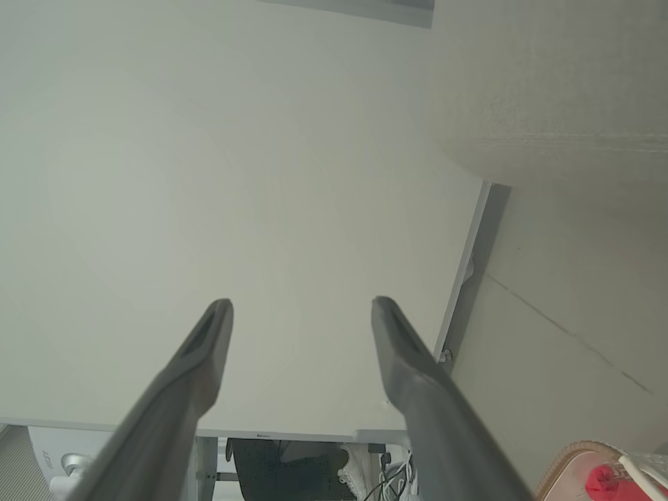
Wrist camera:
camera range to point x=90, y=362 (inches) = 28
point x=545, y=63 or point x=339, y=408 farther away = point x=339, y=408
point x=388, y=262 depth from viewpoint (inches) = 31
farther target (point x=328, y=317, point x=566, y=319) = point x=328, y=317
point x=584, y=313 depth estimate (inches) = 22
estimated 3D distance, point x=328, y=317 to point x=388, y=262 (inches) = 7
